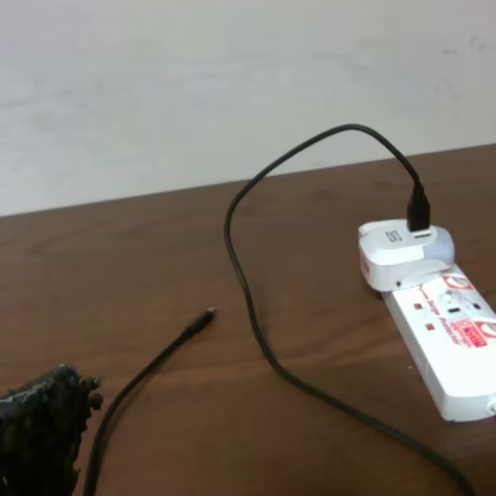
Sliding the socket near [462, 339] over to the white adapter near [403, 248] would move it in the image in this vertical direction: up.
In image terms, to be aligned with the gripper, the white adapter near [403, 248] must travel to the left.
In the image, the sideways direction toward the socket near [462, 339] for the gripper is right.
